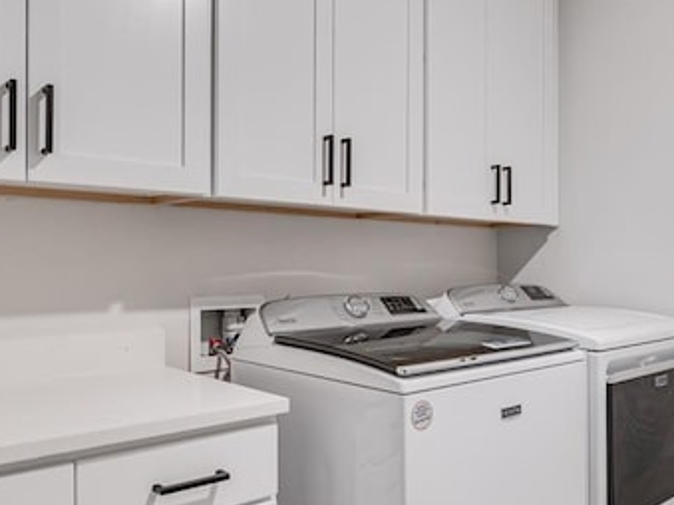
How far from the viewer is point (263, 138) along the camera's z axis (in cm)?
172

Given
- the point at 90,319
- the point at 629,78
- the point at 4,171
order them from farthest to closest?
the point at 629,78, the point at 90,319, the point at 4,171

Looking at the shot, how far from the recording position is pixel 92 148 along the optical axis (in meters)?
1.46

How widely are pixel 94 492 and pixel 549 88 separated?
2.16 metres

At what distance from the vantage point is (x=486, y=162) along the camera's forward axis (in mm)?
2301

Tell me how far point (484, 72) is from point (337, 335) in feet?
3.61

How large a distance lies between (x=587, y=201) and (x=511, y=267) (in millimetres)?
439

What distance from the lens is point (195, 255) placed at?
1.95 meters

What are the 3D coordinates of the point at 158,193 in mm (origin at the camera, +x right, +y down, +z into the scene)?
(-415, -135, 1607)

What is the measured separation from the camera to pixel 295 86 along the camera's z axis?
1780mm

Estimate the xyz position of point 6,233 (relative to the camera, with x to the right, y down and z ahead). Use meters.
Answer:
(-0.78, -0.04, 1.65)

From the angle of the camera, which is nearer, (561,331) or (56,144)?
(56,144)

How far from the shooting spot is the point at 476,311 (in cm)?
228

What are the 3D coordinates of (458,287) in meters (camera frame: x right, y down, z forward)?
(0.46, 0.13, 2.53)

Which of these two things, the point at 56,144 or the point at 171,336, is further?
the point at 171,336

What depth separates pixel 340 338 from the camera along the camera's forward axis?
1717 millimetres

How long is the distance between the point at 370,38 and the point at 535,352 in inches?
39.4

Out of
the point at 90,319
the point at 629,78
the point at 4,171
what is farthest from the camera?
the point at 629,78

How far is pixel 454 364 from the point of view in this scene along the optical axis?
1.45m

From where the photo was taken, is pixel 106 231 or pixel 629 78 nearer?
pixel 106 231

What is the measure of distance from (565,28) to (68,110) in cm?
197

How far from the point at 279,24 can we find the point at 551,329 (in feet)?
3.62

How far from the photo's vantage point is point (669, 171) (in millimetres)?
2304
